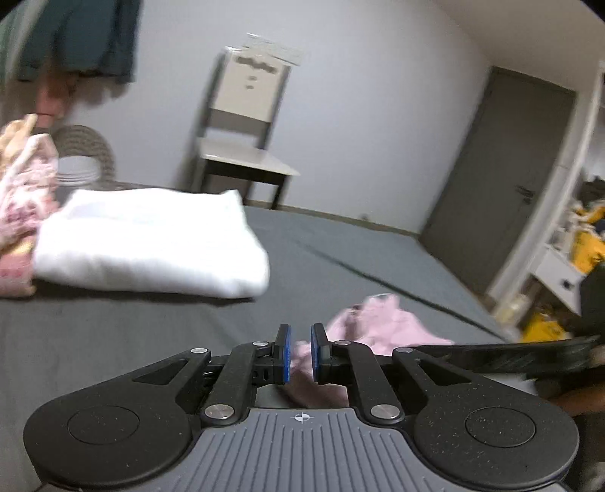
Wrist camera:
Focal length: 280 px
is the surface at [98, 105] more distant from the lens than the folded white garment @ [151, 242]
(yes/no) yes
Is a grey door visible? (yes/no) yes
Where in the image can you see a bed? [113, 340]
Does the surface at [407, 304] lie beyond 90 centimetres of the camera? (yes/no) no
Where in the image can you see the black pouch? not found
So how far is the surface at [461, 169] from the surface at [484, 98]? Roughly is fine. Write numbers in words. seventy-three centimetres
